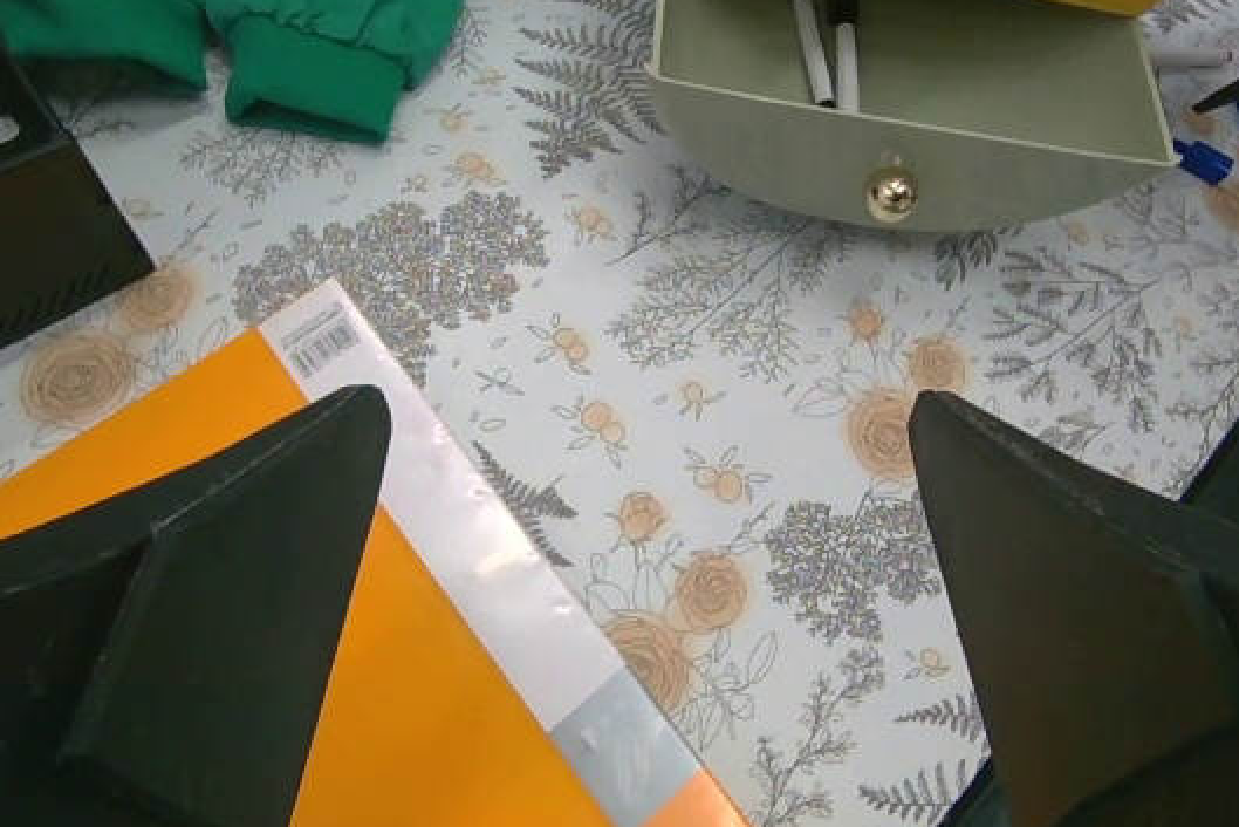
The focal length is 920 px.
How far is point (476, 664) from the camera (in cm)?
31.2
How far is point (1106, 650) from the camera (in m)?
0.09
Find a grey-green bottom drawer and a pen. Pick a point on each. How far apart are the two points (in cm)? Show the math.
Grey-green bottom drawer: at (1010, 104), depth ≈ 43.0 cm
Pen: at (818, 69), depth ≈ 43.5 cm
Gap across the image ≈ 9.1 cm
Depth gap = 43.5 - 43.0 = 0.5 cm
Total distance = √(gap across the image² + depth gap²) = √(9.1² + 0.5²) = 9.1 cm
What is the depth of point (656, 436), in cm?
37.6
